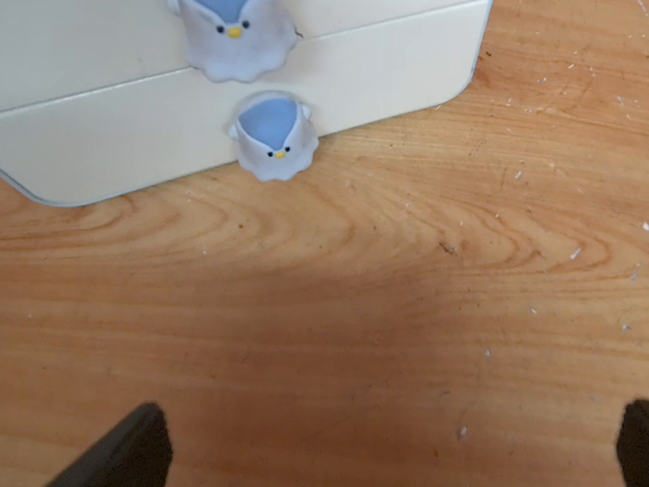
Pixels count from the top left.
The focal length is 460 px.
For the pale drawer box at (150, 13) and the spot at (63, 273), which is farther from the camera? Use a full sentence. As for the pale drawer box at (150, 13) and the spot at (63, 273), the farther away is the spot at (63, 273).
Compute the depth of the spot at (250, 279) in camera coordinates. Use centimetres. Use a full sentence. Seen from the camera, the spot at (250, 279) lies at a depth of 17.6 cm.
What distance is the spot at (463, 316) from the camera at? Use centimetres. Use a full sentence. The distance from the camera to the spot at (463, 316) is 16.5 cm.
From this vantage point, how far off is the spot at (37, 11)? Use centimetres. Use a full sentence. The camera is separated from the spot at (37, 11) by 11.4 cm.
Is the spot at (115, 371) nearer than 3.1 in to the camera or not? no
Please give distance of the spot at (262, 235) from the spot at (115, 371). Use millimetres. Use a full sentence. The vector from the spot at (262, 235) to the spot at (115, 371) has a length of 61 mm.
